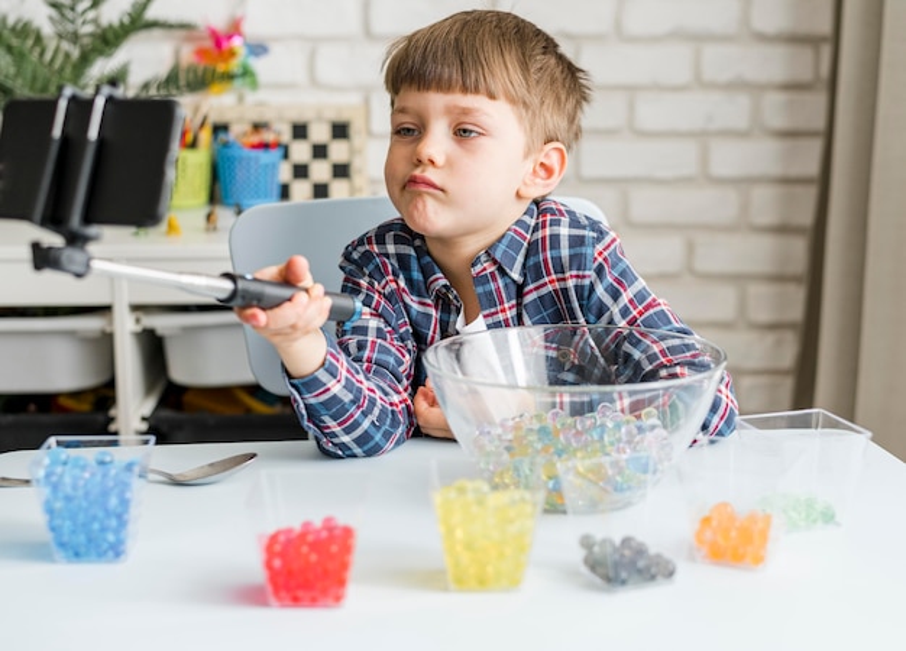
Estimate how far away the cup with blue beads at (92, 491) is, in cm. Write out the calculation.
Endpoints: (92, 436), (92, 562)
Real span ≈ 9.0 cm
Span in pixels = 562 − 436 = 126 px
Focal length ≈ 1170 px
Distance from the camera = focal length × real span ÷ span in pixels = 1170 × 9.0 ÷ 126 = 83.6 cm
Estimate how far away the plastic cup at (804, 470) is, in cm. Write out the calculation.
Endpoints: (739, 436), (871, 436)
Real span ≈ 10.2 cm
Span in pixels = 871 − 739 = 132 px
Distance from the camera = focal length × real span ÷ span in pixels = 1170 × 10.2 ÷ 132 = 90.4 cm
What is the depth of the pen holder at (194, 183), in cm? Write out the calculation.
Endpoints: (197, 148), (189, 209)
Real span ≈ 12.0 cm
Span in pixels = √((197 − 189)² + (209 − 148)²) = 62 px
Distance from the camera = focal length × real span ÷ span in pixels = 1170 × 12.0 ÷ 62 = 226.5 cm
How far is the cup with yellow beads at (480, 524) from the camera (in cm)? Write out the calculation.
Endpoints: (464, 459), (464, 591)
Real span ≈ 8.8 cm
Span in pixels = 591 − 459 = 132 px
Distance from the camera = focal length × real span ÷ span in pixels = 1170 × 8.8 ÷ 132 = 78.0 cm
